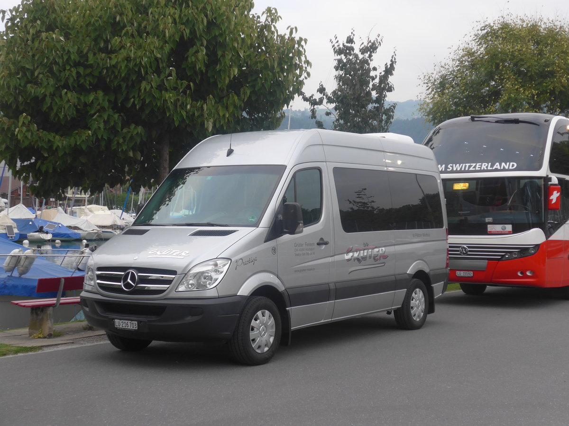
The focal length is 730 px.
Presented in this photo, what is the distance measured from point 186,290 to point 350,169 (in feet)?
10.5

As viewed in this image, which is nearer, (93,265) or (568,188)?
(93,265)

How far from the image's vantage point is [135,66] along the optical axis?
11.5 meters

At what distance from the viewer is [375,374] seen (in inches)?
292

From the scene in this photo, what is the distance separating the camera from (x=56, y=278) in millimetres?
9797

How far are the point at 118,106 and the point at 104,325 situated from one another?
208 inches

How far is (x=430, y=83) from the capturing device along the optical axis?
36.9m

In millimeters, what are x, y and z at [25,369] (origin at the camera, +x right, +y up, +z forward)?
(-2631, -1596, 7438)

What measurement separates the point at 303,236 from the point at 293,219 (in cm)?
57

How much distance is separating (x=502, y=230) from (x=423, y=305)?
3.55 meters

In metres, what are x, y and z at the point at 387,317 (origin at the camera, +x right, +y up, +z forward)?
(1.68, -1.72, 12.02)

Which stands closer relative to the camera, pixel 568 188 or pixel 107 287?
pixel 107 287

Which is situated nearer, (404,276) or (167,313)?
(167,313)

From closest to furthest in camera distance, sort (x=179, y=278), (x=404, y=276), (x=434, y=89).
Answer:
1. (x=179, y=278)
2. (x=404, y=276)
3. (x=434, y=89)

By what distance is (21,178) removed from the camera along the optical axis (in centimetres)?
1262

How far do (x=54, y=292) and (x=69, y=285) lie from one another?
1.09 metres

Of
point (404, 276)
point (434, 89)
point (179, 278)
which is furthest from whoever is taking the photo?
point (434, 89)

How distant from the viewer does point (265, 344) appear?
782 cm

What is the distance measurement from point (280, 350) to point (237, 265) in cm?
182

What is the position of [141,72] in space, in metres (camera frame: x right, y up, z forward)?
(-2.28, 2.24, 11.66)

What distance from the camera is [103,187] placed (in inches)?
529

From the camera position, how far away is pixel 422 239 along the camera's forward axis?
1100 cm

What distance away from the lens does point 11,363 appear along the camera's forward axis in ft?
25.4
